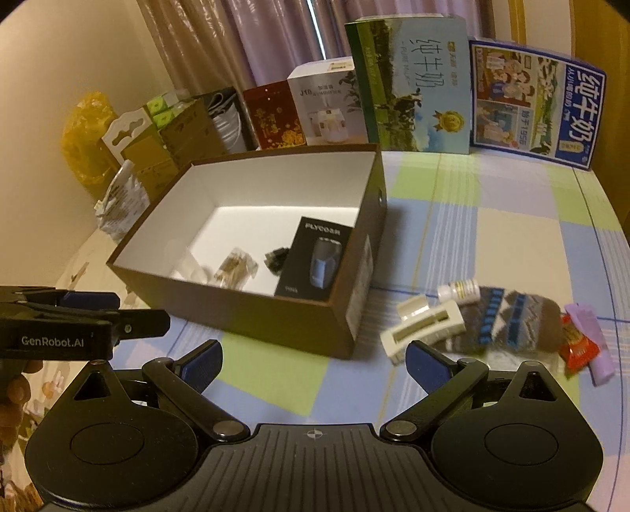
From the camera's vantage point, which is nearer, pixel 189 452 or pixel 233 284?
pixel 189 452

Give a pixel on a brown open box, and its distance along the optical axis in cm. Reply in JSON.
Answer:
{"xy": [275, 316], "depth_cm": 26.2}

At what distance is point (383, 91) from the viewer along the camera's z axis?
0.435 meters

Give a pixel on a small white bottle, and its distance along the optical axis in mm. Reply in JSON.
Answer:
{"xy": [460, 290], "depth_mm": 281}

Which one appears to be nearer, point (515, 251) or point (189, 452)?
point (189, 452)

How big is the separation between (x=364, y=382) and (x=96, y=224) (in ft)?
5.643

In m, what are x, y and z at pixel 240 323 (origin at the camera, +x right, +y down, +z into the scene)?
(-0.081, 0.056, 0.315)

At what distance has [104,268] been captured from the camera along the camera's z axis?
3.451 feet

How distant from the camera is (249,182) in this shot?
18.50 inches

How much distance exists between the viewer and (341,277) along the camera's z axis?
234 millimetres

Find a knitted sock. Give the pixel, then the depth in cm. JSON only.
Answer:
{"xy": [508, 321], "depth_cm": 23.2}

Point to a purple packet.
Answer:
(601, 366)

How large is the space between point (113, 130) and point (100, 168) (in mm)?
208

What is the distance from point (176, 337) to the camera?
0.377 m

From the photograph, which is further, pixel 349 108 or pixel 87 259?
pixel 87 259

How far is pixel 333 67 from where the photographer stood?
440 millimetres

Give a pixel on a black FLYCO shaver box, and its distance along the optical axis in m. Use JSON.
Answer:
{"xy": [317, 256], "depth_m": 0.332}

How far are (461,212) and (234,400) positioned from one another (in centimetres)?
39.8

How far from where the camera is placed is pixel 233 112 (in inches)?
52.81

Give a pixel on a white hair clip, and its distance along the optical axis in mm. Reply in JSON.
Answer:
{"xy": [423, 326], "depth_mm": 272}

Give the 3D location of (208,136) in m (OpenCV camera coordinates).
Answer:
(-0.501, -0.641, 1.222)

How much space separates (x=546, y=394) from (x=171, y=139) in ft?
4.127

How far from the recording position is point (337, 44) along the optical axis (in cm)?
105.0
